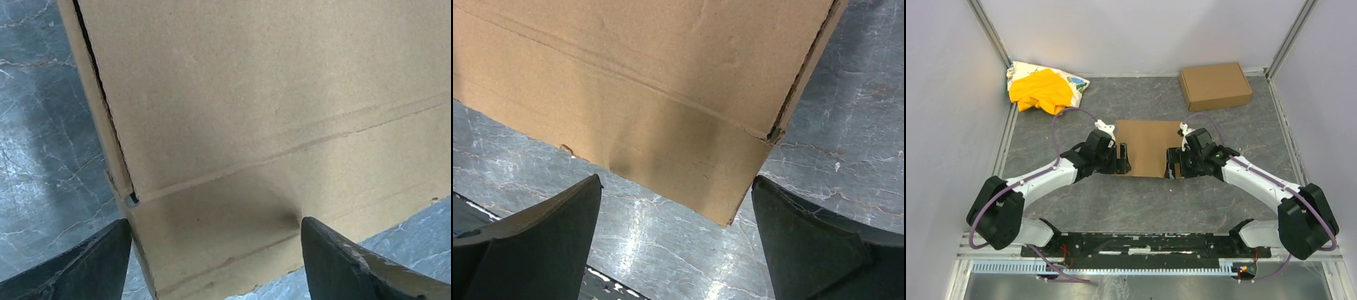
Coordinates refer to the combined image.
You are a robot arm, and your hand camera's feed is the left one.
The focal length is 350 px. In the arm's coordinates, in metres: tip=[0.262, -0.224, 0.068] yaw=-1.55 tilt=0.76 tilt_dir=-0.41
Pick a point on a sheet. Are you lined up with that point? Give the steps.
Sheet: pixel (282, 102)
Spot straight below the gripper: (211, 225)
Gap right in the image ≈ 0.027 m
Gap up in the image ≈ 0.051 m
Image right, in the arm's axes = (cos(yaw), sin(yaw)) = (cos(-1.55), sin(-1.55)) = (0.021, -1.000)
Image up, in the arm's axes = (-sin(yaw), cos(yaw)) = (1.000, 0.021)
Move = gap right × image right + gap up × image up = 0.027 × (0.021, -1.000) + 0.051 × (1.000, 0.021) = (0.052, -0.026) m
New position = tip + move = (0.262, -0.224) + (0.052, -0.026) = (0.314, -0.250) m
Distance to move = √(0.052² + (-0.026)²) = 0.058 m
Lined up (within 0.02 m)? 0.058 ≥ 0.02, so no
